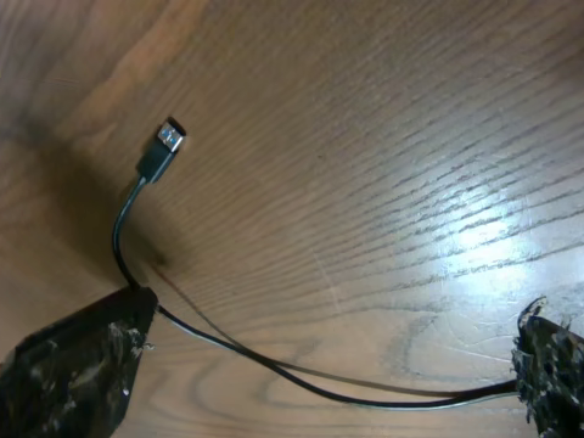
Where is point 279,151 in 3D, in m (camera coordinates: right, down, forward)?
(-0.006, -0.033, 0.195)

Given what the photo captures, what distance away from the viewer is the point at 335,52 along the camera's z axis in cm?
15.9

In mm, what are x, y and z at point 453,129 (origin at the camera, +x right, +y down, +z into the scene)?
(63, -35, 152)

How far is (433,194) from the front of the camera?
0.17 m

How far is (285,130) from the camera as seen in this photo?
188 mm

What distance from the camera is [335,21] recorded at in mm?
152

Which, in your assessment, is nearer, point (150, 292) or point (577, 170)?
point (577, 170)

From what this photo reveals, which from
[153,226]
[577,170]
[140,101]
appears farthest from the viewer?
[153,226]

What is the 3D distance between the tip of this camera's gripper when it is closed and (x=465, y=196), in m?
0.11

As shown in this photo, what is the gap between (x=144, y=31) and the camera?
0.20m

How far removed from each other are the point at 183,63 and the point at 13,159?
0.20 m

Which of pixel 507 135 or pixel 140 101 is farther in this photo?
pixel 140 101

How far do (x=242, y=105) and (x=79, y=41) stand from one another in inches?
4.18

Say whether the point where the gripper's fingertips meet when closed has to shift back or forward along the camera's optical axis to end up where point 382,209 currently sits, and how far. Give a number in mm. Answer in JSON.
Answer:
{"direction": "forward", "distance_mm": 90}

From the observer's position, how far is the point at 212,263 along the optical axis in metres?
0.27

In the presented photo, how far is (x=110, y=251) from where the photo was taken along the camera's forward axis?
1.043 ft

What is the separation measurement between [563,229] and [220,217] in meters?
0.17

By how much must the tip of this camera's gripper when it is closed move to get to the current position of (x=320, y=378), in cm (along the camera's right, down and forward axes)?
(1.6, 7.7, 18.0)

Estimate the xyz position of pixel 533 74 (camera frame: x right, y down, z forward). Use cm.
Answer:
(8.3, -4.9, 13.1)

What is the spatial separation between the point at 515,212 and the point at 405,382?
13.2 centimetres

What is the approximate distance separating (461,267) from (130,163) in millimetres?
203

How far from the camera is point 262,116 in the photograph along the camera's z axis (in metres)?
0.19

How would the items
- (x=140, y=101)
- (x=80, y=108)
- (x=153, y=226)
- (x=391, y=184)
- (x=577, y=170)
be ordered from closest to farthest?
(x=577, y=170), (x=391, y=184), (x=140, y=101), (x=80, y=108), (x=153, y=226)

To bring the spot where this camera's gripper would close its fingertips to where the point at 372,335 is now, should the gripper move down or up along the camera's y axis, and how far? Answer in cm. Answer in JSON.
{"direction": "down", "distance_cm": 3.4}

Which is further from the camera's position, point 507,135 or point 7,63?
point 7,63

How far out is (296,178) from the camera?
7.83 inches

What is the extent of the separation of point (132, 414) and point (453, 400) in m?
0.41
